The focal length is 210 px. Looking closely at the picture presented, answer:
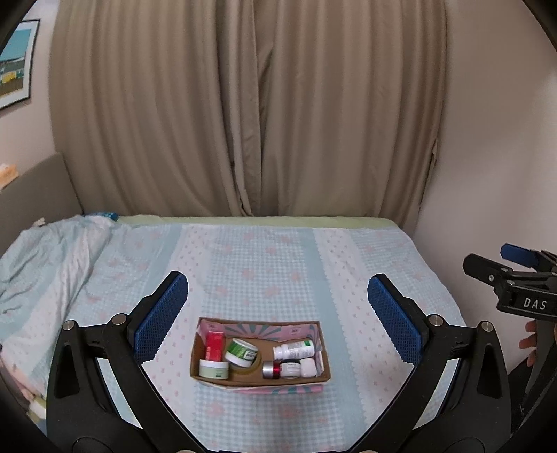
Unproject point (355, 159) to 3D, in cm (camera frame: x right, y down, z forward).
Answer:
(34.0, -24.9, 89.9)

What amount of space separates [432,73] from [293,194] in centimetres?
97.0

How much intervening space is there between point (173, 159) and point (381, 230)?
1028 mm

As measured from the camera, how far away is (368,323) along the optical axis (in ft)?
1.86

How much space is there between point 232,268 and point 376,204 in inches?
30.91

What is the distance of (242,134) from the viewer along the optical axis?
2.797 feet

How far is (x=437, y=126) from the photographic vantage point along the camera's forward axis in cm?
78.6

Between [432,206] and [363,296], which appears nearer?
[363,296]

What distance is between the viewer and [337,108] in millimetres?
796

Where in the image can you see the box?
[259,382]

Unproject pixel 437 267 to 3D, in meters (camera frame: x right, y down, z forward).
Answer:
(0.799, 0.262, 0.849)

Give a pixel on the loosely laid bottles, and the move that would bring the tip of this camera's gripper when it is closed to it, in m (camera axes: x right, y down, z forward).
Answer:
(292, 348), offset (0.034, 0.303, 0.338)

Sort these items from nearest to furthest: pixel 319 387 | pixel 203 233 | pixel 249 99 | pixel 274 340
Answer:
pixel 319 387, pixel 274 340, pixel 249 99, pixel 203 233

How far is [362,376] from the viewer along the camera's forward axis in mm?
419

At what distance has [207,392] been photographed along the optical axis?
0.37 metres

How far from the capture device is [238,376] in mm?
422

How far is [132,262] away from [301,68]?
1.04 m

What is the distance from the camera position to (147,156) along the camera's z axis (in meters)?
0.85

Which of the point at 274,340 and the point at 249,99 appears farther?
the point at 249,99
